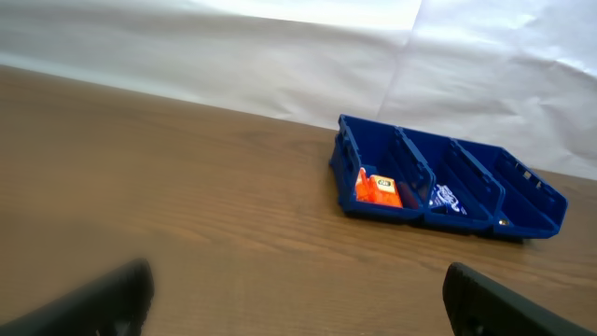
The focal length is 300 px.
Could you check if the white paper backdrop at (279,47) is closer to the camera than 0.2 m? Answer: no
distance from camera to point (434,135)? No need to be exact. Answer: 0.49 m
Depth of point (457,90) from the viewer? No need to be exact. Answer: 0.57 m
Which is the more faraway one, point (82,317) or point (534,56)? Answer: point (534,56)
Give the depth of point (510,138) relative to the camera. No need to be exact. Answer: 0.63 m
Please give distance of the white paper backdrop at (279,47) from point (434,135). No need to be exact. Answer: 0.30 m
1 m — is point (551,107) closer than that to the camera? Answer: yes
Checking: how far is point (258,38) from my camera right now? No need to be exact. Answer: 0.53 m
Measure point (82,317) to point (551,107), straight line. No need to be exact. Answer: 0.79 m
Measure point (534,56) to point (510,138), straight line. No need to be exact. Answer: 0.17 m
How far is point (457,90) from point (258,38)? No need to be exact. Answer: 0.39 m
